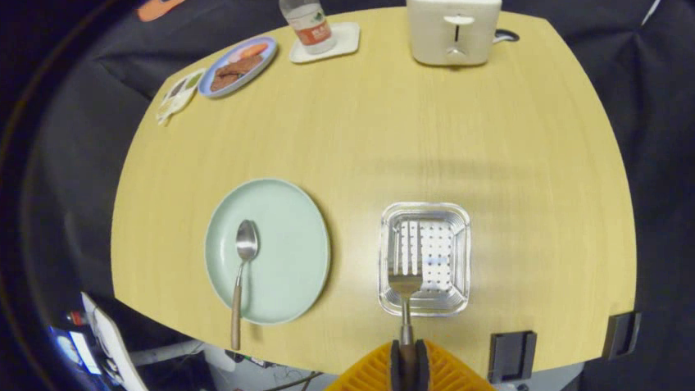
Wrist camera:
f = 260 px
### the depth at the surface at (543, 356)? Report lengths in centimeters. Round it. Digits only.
20

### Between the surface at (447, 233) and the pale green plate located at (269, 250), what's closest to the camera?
surface at (447, 233)

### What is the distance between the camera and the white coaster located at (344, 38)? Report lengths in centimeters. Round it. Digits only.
44

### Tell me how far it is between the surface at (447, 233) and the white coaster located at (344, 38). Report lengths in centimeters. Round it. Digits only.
46

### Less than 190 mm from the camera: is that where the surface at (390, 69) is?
no

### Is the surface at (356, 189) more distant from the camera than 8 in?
yes

